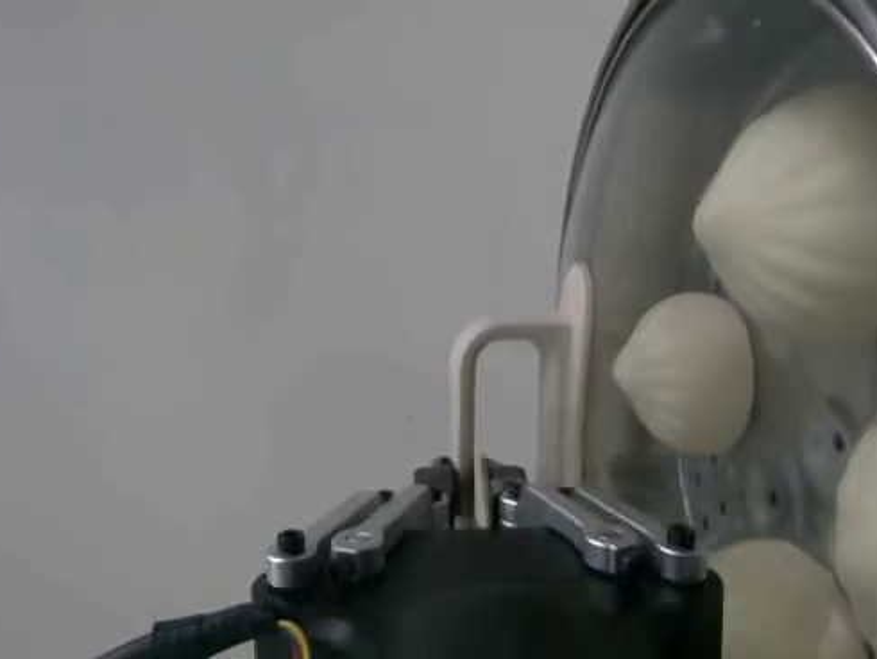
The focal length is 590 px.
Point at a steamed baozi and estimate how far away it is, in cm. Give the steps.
Position in the image: (684, 364)
Opposite edges: (653, 308), (735, 441)
Size in pixels = √((735 − 653)² + (441 − 308)²) = 156 px
True size ≈ 7.1 cm
Distance from the camera = focal length × true size ÷ size in pixels = 590 × 7.1 ÷ 156 = 26.9 cm
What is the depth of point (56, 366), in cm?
55.3
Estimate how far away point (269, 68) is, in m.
0.52
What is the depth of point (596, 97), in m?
0.25
